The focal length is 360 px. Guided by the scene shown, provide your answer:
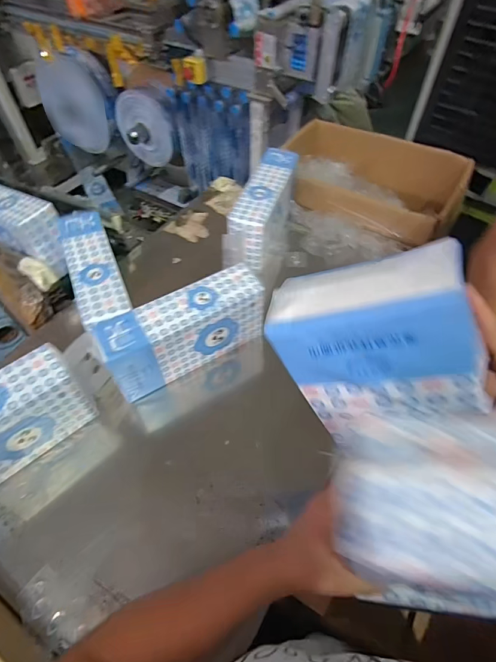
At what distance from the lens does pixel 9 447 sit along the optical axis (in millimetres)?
591

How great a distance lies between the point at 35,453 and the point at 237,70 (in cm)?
142.3

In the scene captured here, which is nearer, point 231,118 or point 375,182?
point 375,182

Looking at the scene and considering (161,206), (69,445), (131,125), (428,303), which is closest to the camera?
(428,303)

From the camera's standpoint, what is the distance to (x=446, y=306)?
25.1 cm

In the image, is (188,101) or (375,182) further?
(188,101)

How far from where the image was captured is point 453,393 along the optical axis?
30.1 cm

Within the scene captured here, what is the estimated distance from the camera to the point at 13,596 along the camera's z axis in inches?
21.46

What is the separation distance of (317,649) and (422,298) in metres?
0.451

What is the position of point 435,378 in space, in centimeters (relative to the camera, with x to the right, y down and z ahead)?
(15.8, 4.0, 29.9)

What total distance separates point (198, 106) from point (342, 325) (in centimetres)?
161.3

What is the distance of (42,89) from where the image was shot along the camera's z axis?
84.88 inches

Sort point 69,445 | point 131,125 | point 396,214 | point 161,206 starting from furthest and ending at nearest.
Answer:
1. point 161,206
2. point 131,125
3. point 396,214
4. point 69,445

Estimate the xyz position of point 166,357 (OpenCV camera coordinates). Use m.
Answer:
(-0.158, 0.051, 0.692)

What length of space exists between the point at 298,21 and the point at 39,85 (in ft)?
5.858

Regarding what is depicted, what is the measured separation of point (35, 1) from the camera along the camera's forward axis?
1915 mm

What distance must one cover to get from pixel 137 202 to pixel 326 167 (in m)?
1.422

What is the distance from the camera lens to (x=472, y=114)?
143.0cm

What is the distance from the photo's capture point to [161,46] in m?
1.410

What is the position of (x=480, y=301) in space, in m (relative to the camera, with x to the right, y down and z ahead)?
(0.203, -0.026, 0.310)

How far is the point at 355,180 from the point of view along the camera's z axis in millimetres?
1233

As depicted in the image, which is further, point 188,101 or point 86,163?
point 86,163

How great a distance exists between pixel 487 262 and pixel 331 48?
2.941ft
